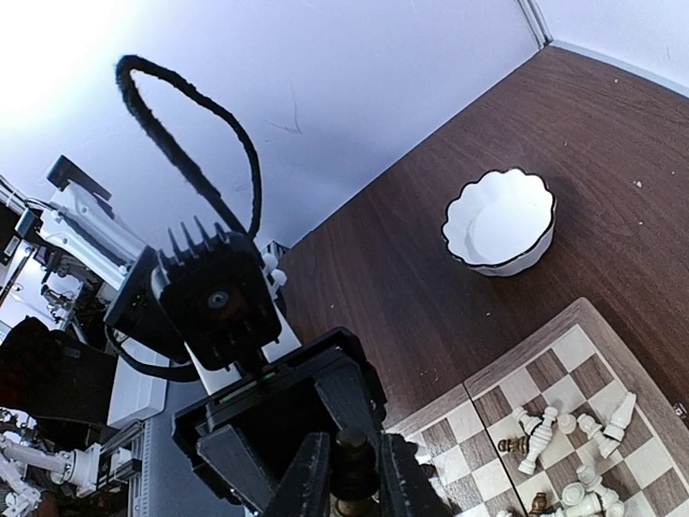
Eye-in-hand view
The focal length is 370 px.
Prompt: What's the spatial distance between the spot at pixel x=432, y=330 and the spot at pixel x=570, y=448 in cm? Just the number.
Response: 21.4

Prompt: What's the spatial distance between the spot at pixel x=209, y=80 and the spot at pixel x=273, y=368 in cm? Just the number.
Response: 55.8

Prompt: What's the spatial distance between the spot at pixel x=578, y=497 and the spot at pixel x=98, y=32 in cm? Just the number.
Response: 83.7

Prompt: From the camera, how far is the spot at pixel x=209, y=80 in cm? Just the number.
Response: 54.5

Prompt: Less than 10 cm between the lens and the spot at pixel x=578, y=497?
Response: no

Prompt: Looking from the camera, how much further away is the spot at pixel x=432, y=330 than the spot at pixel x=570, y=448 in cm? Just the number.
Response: 18.6

